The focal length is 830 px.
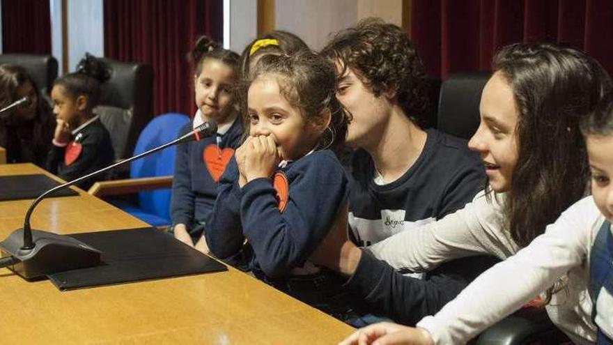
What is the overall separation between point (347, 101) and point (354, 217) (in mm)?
278

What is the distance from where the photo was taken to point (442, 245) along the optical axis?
174 centimetres

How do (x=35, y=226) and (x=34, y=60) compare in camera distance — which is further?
(x=34, y=60)

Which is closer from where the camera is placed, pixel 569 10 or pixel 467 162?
pixel 467 162

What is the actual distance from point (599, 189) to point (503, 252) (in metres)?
0.50

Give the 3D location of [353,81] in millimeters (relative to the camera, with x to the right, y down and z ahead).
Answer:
(111, -215, 1946)

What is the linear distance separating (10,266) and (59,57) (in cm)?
491

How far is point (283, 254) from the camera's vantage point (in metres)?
1.61

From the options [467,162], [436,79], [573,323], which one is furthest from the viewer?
[436,79]

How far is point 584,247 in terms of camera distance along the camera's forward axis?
1.30m

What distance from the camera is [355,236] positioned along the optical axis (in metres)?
1.98

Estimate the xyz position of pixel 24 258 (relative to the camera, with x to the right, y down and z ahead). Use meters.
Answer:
(-0.52, 0.16, 1.53)

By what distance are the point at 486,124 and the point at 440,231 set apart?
29 cm

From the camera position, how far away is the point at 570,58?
1.50m

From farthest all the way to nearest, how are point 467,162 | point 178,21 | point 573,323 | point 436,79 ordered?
1. point 178,21
2. point 436,79
3. point 467,162
4. point 573,323

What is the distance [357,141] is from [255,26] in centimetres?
206

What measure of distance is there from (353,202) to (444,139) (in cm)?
26

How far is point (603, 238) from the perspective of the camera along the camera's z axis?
4.11 ft

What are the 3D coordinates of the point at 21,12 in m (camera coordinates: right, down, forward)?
(-2.25, -1.26, 6.54)

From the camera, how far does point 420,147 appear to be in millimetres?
1923

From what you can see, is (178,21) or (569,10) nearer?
(569,10)

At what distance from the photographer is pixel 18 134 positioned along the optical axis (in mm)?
4066

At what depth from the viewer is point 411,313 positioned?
1724 millimetres
